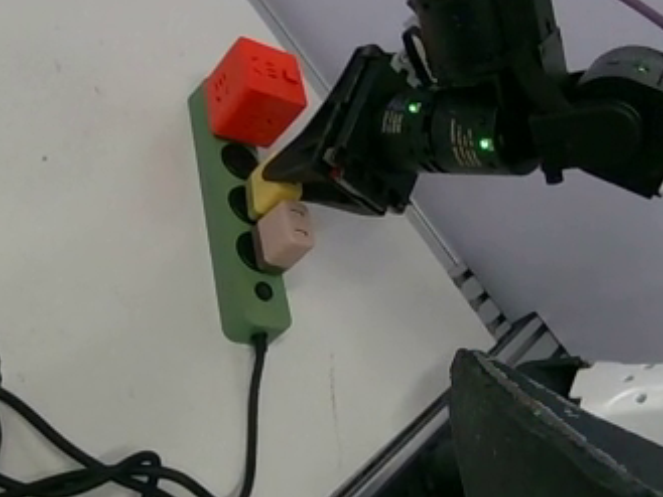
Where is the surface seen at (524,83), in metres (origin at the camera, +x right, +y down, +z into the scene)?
(0.105, -0.091, 0.448)

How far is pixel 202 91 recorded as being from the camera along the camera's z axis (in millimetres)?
676

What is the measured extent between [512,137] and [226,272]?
0.796ft

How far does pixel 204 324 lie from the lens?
1.908ft

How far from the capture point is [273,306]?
1.957 feet

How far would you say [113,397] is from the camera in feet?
1.644

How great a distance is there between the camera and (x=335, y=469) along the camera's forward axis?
0.590 m

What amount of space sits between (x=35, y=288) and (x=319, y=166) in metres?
0.208

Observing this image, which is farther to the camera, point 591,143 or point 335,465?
point 335,465

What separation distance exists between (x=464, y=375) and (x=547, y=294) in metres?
0.748

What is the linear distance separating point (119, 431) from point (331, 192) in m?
0.223

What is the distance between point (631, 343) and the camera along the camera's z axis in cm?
82.8

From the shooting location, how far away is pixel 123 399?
506mm

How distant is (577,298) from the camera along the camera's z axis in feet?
2.770

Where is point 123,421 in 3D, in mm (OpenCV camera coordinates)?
(-134, 112, 497)

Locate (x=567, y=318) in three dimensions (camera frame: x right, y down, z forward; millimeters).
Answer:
(247, 75, 859)

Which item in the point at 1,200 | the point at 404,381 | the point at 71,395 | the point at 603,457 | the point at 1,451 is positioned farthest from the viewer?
the point at 404,381

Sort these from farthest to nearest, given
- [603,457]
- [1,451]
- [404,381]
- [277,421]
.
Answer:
[404,381]
[277,421]
[1,451]
[603,457]

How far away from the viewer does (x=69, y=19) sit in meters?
0.664

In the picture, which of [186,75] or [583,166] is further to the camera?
[186,75]

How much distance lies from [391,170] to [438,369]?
251mm

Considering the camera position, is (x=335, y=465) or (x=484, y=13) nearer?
(x=484, y=13)
